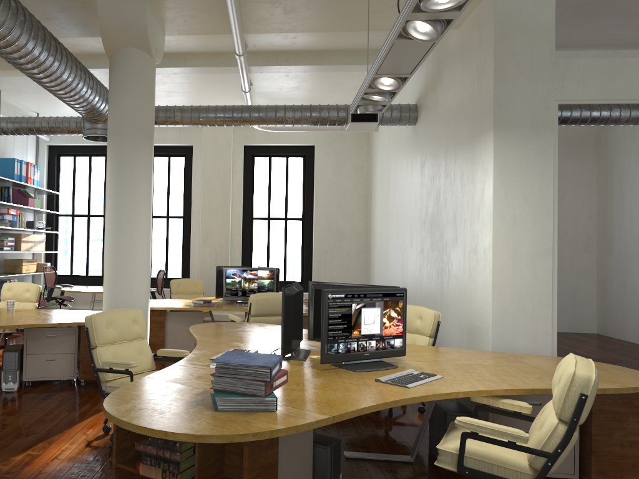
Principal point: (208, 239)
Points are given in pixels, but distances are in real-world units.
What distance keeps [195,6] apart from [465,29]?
2974mm

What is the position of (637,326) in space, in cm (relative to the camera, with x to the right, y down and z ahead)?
(794, 161, 1025)

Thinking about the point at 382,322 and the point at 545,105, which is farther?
the point at 545,105

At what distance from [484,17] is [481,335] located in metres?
3.17

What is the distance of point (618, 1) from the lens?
621cm

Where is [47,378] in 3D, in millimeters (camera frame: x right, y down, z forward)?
(-1772, 1533, 6084)

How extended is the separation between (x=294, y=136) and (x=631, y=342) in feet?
24.9

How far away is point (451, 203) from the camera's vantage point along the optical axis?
21.2ft

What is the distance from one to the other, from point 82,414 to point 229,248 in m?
7.50

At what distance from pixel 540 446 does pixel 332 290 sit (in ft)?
4.83

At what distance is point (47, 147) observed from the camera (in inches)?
517

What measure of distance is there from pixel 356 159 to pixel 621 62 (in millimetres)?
7056

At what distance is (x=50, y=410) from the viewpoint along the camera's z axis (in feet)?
17.1

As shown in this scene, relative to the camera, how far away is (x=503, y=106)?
525cm

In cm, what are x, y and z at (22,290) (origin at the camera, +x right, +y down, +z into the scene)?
(-265, 73, 786)

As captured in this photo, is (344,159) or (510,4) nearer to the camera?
(510,4)

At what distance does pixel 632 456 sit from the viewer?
140 inches

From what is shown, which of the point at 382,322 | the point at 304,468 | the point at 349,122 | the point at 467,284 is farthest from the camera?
the point at 349,122

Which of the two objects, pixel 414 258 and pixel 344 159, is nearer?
pixel 414 258

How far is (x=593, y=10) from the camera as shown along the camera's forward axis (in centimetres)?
646

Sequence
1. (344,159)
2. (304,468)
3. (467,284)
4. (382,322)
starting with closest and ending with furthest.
(304,468) < (382,322) < (467,284) < (344,159)

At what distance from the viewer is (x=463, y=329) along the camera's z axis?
596cm

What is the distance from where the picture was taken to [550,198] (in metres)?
5.18
